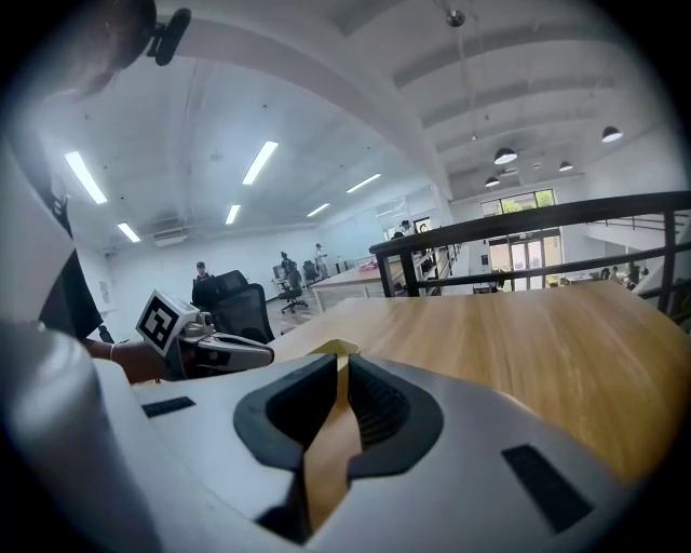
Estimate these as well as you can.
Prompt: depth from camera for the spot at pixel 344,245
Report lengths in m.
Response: Around 6.24 metres.

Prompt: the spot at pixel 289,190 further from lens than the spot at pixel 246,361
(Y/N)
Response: Y.

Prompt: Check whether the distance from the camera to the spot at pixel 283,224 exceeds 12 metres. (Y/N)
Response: N.

